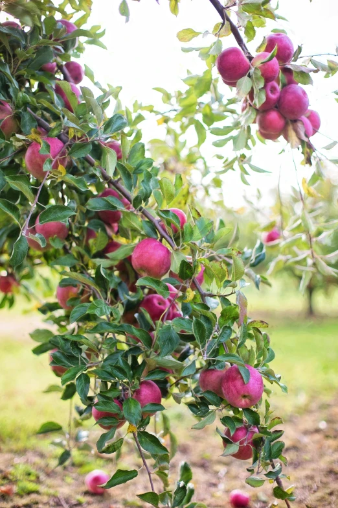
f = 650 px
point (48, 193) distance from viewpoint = 1.38 m
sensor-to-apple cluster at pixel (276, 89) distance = 1.41 m
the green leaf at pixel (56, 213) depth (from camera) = 1.12 m
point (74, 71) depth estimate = 1.48 m
